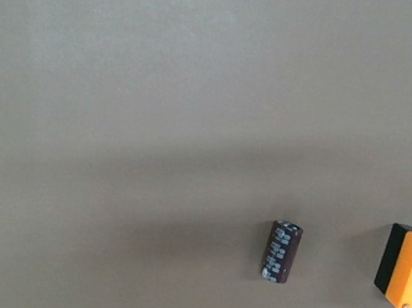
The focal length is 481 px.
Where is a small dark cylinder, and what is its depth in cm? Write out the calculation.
Location: (282, 251)
Edge pixels: (270, 281), (289, 222)
Size in pixels = sqrt((289 - 270)**2 + (281 - 222)**2) = 62 px
Actual size ~ 6.8 cm
Distance = focal length * actual size / size in pixels = 481 * 6.8 / 62 = 52.8 cm
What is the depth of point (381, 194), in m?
0.531
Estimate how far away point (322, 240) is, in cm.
53.7
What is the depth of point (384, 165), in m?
0.525
